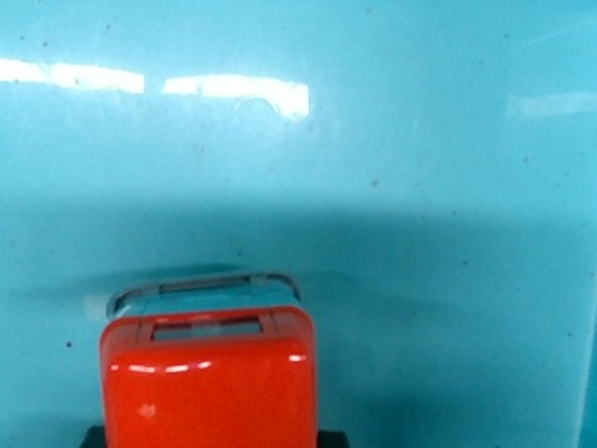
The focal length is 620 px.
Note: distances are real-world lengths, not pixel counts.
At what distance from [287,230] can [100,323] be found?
0.061 metres

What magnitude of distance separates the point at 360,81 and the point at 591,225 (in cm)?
8.3

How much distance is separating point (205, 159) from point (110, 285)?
0.046 metres

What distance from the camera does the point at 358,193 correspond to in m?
0.181

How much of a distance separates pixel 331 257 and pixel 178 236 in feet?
0.149

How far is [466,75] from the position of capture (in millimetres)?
181

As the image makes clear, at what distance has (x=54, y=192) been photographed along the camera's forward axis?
17.2 cm

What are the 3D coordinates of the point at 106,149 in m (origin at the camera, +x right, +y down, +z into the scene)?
(-0.055, -0.021, 0.172)

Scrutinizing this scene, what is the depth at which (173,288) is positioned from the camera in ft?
0.548

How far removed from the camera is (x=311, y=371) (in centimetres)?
12.8

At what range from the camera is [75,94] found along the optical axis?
0.170m

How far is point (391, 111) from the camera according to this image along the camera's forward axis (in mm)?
180

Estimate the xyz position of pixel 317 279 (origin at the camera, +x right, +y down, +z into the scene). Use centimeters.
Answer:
(0.5, 1.7, 18.2)

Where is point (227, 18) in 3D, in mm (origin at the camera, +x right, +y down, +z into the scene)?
(-20, -58, 172)

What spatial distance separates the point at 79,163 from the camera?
17.2 centimetres

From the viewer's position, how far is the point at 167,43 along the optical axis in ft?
0.561

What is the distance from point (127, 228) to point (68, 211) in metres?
0.017

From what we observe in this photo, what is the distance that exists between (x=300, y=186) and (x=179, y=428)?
0.082 meters
